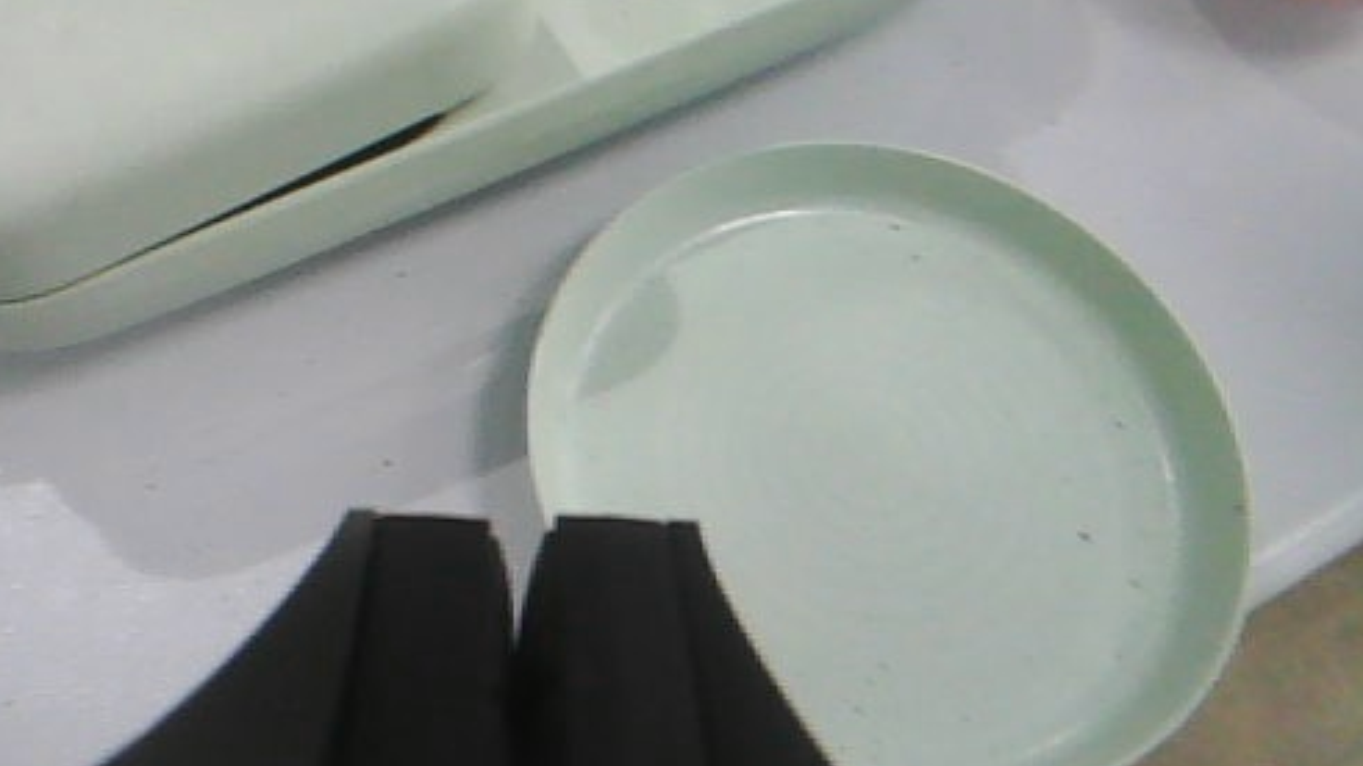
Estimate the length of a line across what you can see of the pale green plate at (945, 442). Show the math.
True size ≈ 18.7 cm
Edge pixels: (633, 205), (1191, 709)
Size in the image = √((1191 - 633)² + (709 - 205)²) = 752 px
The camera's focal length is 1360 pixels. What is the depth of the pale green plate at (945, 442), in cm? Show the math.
Depth = focal length × true size / size in the image = 1360 × 18.7 / 752 = 33.8 cm
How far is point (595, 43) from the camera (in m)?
0.366
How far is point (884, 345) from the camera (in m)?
0.386
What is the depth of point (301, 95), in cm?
31.0
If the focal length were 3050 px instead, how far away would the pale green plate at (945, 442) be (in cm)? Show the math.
Depth = focal length × true size / size in the image = 3050 × 18.7 / 752 = 75.8 cm
